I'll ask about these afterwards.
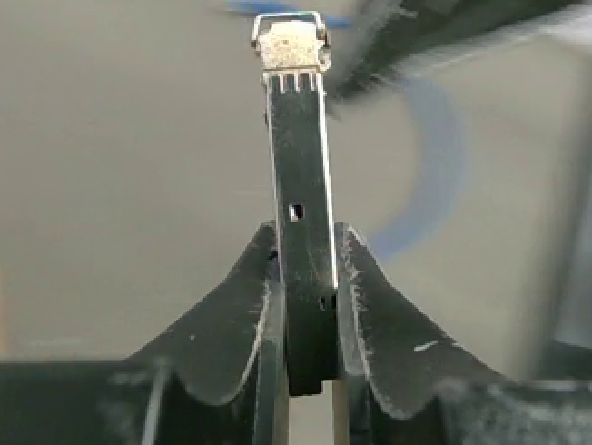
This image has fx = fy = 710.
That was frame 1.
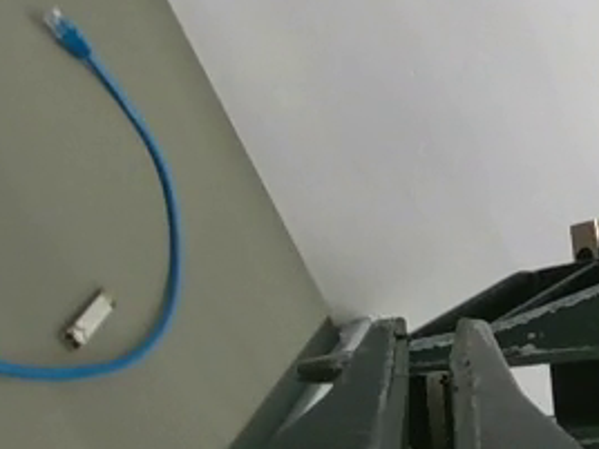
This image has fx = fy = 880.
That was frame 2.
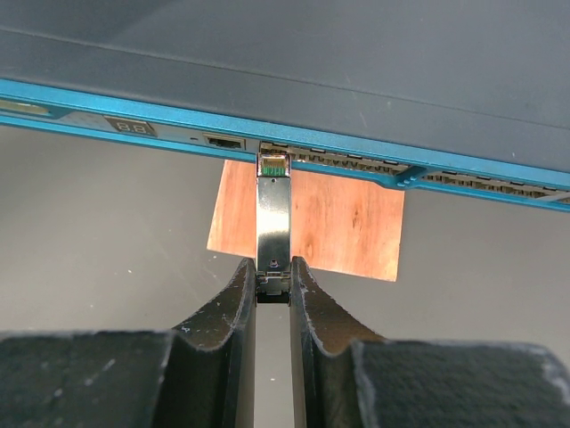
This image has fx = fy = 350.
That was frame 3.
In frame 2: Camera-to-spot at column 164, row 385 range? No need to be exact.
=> About 649 millimetres
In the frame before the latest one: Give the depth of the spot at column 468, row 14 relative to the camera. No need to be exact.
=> About 776 millimetres
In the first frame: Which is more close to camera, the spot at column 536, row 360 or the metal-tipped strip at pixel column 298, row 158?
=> The metal-tipped strip at pixel column 298, row 158
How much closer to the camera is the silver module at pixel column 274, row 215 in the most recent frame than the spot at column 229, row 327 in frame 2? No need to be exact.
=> 598 millimetres
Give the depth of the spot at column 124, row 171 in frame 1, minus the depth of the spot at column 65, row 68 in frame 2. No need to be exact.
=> -123 millimetres
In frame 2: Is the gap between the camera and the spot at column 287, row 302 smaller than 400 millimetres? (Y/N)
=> N
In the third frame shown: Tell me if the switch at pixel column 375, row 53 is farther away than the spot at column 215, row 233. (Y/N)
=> N
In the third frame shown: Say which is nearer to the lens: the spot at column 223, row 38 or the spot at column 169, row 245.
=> The spot at column 223, row 38
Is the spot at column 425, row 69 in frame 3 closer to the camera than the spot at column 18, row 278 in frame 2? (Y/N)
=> Y
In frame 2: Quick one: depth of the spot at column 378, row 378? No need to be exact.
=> About 112 millimetres
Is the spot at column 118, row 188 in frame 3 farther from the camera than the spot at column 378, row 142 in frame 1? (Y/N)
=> N
